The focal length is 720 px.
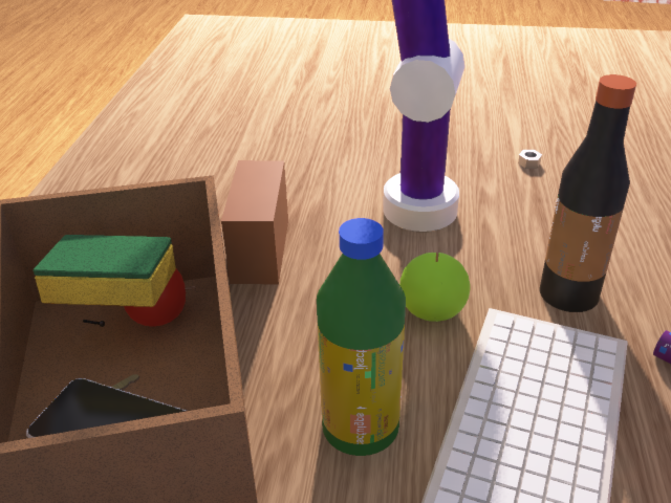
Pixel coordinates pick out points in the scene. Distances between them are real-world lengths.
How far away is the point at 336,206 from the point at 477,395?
1.112 ft

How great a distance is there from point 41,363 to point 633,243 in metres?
0.627

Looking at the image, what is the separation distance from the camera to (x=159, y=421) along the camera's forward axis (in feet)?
1.502

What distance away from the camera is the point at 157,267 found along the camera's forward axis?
2.036 feet

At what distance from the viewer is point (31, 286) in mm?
723

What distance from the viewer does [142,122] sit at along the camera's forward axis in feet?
3.461

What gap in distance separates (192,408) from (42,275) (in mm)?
168

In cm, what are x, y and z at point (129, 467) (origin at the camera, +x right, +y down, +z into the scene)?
(-13.4, 14.1, 47.3)

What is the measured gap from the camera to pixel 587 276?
2.229ft

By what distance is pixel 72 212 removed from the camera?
2.241 feet

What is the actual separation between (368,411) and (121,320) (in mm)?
291

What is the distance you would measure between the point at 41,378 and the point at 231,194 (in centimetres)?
25.0

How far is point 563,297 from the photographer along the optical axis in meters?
0.701

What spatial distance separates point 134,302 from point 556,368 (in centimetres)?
36.8

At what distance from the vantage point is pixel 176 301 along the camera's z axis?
0.675 metres

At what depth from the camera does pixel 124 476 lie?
47.6 cm

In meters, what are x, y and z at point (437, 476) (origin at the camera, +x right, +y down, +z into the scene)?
(0.078, 0.171, 0.544)

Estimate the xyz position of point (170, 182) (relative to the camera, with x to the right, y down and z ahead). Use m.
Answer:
(-0.157, -0.065, 0.688)
